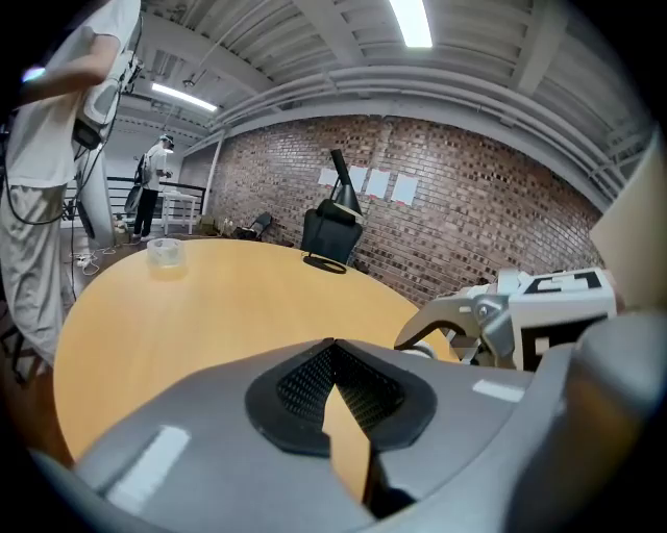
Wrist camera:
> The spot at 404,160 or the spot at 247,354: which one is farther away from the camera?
The spot at 404,160
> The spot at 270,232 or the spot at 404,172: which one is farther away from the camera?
The spot at 270,232
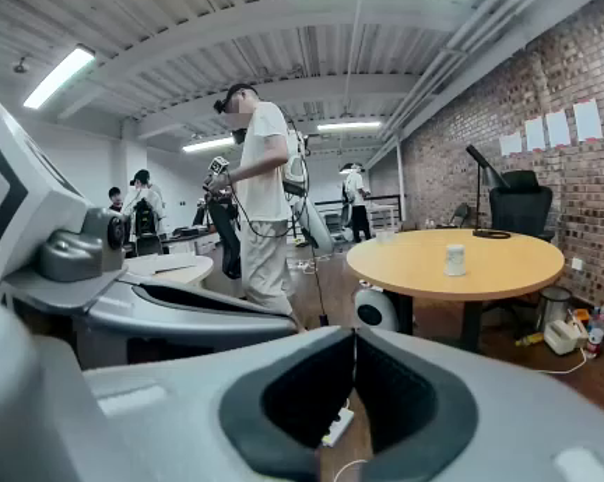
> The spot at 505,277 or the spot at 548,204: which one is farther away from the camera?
The spot at 548,204
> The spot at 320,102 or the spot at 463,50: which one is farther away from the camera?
The spot at 320,102
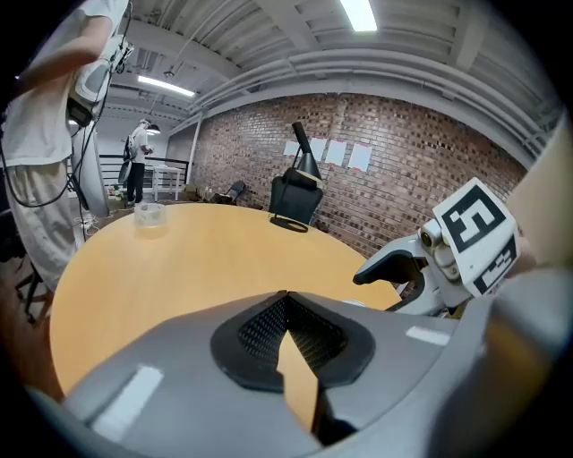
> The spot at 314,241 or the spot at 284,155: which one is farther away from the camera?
The spot at 284,155
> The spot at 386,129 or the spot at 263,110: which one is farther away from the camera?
The spot at 263,110
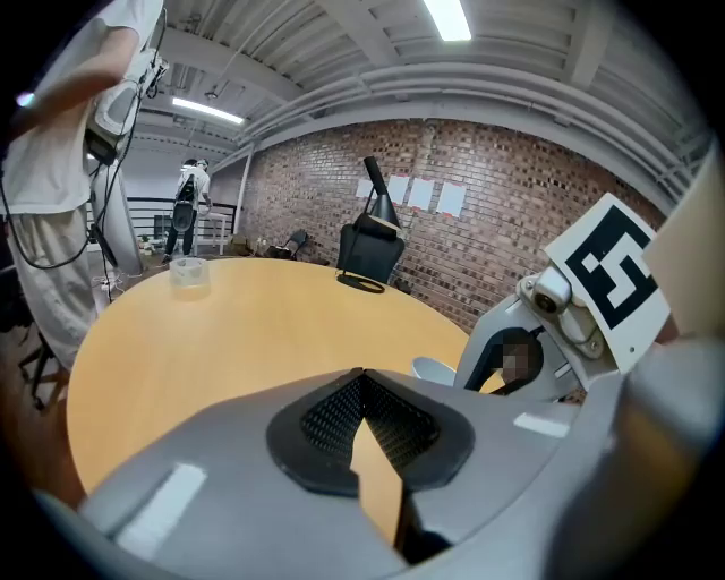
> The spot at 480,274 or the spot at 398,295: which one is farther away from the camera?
The spot at 480,274
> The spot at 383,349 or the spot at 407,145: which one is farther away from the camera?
The spot at 407,145
